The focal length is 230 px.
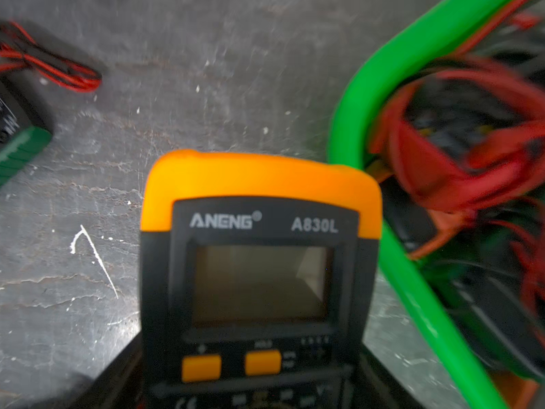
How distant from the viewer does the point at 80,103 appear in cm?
18.6

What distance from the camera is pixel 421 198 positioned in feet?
0.50

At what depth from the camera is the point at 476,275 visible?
0.568 ft

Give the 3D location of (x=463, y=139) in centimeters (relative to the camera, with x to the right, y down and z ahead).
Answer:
(10.0, -3.2, 13.2)

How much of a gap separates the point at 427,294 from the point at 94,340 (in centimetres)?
25.8

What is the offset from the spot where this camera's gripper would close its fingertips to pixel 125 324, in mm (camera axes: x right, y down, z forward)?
(-124, 50, 99)

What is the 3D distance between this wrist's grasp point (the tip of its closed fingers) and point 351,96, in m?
0.12

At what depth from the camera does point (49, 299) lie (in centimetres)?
18.3

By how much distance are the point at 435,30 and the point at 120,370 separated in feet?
0.65

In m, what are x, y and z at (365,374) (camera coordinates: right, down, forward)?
(0.026, 0.046, 0.069)

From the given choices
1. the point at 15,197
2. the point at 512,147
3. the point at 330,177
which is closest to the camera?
the point at 330,177

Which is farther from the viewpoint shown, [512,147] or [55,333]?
[55,333]

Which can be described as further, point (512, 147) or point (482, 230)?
point (482, 230)

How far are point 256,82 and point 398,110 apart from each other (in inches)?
5.02

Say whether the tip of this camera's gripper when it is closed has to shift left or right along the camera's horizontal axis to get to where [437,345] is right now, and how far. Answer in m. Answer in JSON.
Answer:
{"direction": "right", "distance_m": 0.098}

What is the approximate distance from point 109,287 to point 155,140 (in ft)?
0.42

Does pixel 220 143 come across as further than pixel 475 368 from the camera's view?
Yes

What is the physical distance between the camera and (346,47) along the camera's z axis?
227 millimetres

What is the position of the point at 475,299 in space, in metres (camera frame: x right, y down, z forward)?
(0.137, 0.060, 0.171)

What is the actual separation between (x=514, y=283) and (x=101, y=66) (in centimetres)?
34.9

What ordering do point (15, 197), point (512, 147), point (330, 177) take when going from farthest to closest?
point (15, 197) → point (512, 147) → point (330, 177)

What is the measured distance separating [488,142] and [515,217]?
91 mm

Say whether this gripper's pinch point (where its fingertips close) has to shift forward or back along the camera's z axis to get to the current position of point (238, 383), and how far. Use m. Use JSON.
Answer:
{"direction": "back", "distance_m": 0.034}

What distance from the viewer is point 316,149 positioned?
0.22m

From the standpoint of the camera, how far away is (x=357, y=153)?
0.13 meters

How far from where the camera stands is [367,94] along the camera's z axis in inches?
4.99

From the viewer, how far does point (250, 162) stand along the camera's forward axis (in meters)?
0.06
